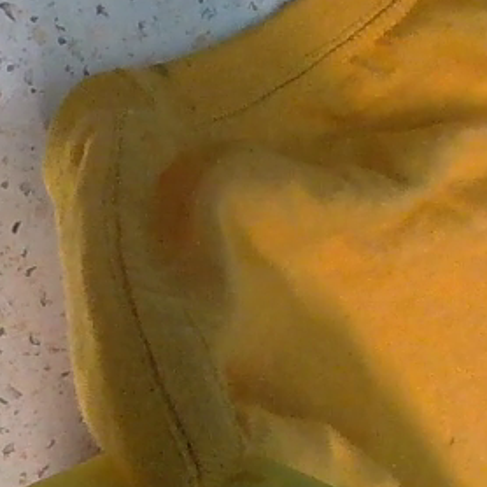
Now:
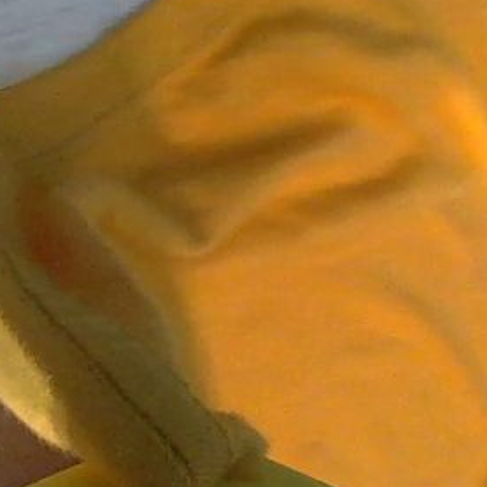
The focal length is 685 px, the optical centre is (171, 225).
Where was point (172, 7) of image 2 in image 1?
out of view
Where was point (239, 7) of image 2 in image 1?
out of view
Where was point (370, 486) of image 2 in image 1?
out of view
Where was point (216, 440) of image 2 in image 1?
on the gripper
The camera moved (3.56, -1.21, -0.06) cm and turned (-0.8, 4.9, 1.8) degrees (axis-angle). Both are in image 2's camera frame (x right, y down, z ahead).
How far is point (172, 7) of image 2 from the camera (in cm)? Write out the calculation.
In image 1: out of view, so can't triangulate
Estimated depth ≈ 22.4 cm
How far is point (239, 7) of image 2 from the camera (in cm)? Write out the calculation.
In image 1: out of view, so can't triangulate
Estimated depth ≈ 23.7 cm
